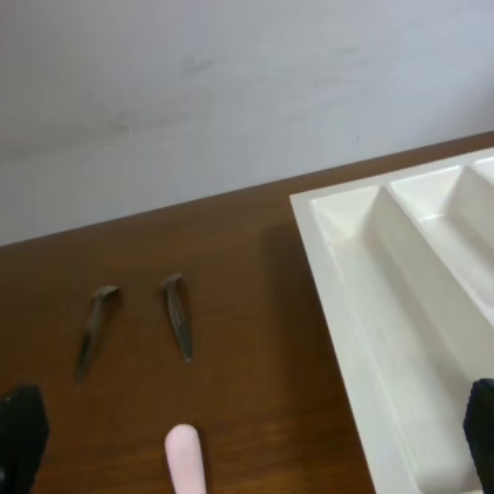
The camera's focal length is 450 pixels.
(1) Work out how far the gripper fingertips are from the slim metal utensil at (173,306).
Solution: About 33.3 cm
